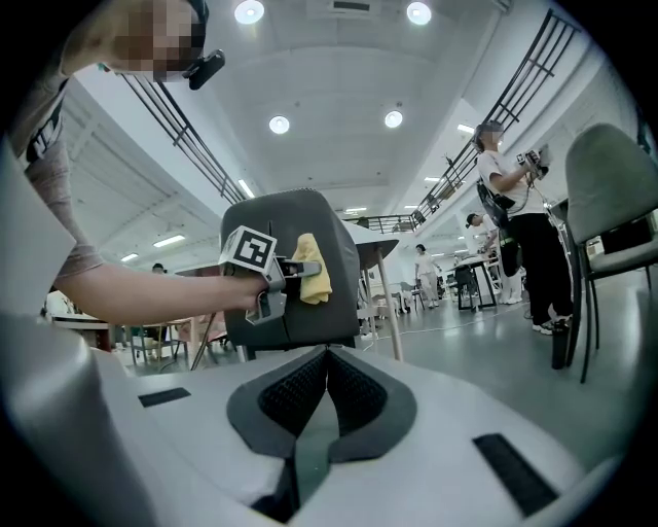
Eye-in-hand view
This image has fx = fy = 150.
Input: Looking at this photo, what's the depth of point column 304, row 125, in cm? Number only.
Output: 422.8
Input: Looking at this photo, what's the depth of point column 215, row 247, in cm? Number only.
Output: 463.5
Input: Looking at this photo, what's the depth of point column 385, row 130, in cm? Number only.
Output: 450.7
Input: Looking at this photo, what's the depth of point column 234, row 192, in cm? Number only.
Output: 387.4
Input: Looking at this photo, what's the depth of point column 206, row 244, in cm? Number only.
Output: 438.6
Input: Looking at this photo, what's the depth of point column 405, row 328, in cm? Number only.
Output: 218.6
